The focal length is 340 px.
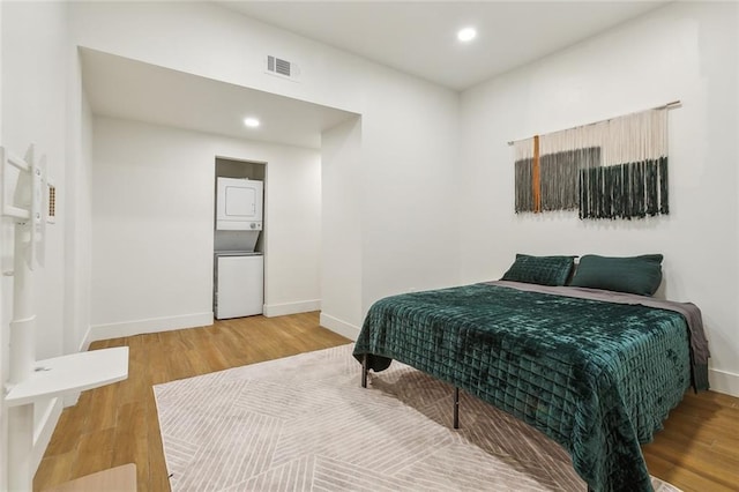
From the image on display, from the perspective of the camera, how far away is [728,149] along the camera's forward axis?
2441mm

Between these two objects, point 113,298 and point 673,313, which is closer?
point 673,313

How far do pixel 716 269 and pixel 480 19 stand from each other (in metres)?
2.73

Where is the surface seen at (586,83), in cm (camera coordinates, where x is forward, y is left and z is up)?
(324, -209, 156)

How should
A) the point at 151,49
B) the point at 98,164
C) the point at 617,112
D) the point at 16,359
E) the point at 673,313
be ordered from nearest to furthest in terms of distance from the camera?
the point at 16,359, the point at 673,313, the point at 151,49, the point at 617,112, the point at 98,164

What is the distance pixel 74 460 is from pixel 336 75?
347cm

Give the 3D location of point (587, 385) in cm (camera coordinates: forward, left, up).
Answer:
(131, -85, -54)

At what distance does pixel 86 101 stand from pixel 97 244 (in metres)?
1.46

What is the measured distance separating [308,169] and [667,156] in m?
4.05

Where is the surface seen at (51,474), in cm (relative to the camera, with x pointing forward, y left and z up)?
(156, 148, -106)

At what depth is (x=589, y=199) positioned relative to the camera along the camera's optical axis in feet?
10.5

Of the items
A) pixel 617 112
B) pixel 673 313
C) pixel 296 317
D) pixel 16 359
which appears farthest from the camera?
pixel 296 317

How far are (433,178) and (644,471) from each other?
339 cm

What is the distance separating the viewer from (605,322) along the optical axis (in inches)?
71.9

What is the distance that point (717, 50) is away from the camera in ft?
8.18

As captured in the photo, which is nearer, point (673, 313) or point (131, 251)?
point (673, 313)

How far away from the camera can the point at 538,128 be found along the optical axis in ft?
11.8

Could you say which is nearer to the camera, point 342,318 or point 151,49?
point 151,49

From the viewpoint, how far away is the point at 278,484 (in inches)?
58.7

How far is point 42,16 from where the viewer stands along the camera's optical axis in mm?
1659

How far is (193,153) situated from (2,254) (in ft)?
11.0

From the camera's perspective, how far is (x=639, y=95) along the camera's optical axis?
290 cm

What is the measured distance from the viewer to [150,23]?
2531 mm
